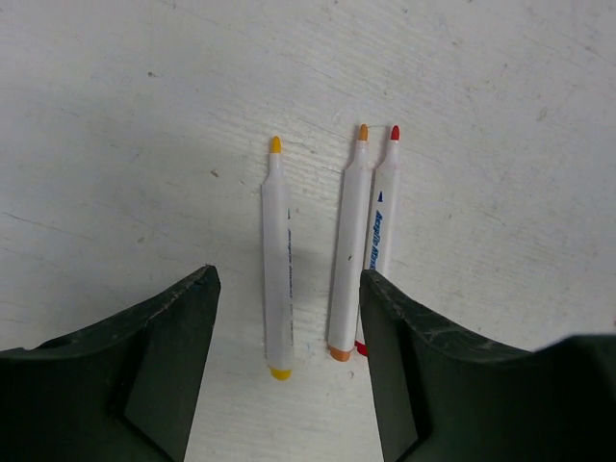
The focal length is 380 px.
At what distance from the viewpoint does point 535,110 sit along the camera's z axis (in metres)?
0.195

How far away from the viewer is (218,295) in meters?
0.162

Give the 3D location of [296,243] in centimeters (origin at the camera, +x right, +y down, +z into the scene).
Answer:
(-0.2, 0.4, 18.0)

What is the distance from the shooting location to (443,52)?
0.590 feet

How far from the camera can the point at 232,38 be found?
160 mm

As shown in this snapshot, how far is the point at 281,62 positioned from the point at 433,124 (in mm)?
79

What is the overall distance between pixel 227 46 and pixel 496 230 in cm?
16.2

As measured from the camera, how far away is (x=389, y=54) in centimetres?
17.5

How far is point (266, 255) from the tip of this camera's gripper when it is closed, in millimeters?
29

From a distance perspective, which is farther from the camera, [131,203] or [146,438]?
[131,203]

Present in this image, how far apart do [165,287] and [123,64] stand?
0.315 feet

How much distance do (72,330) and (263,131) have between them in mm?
122

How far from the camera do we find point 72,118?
152 mm

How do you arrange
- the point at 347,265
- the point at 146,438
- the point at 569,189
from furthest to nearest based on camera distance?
the point at 569,189
the point at 347,265
the point at 146,438

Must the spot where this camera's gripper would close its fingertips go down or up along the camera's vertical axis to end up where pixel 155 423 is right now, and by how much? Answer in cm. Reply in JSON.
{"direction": "down", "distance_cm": 2.9}

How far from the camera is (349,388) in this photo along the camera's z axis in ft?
0.651

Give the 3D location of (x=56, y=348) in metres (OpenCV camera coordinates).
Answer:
(-0.047, 0.022, 0.073)

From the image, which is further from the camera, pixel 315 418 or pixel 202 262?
pixel 315 418

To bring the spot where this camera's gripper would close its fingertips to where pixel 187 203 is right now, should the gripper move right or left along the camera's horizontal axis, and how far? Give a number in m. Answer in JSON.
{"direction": "left", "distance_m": 0.045}

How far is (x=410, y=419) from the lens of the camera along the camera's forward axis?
3.13 inches

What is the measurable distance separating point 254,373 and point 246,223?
0.075 metres

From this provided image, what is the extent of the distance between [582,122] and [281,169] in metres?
0.167

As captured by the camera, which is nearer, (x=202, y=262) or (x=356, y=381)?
(x=202, y=262)

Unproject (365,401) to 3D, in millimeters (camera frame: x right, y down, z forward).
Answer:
(35, 90, 202)

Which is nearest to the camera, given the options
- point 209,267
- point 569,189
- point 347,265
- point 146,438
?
point 146,438

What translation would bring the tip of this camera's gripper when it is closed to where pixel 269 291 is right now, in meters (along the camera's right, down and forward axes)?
(-0.009, 0.010, 0.029)

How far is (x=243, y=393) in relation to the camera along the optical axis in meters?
0.186
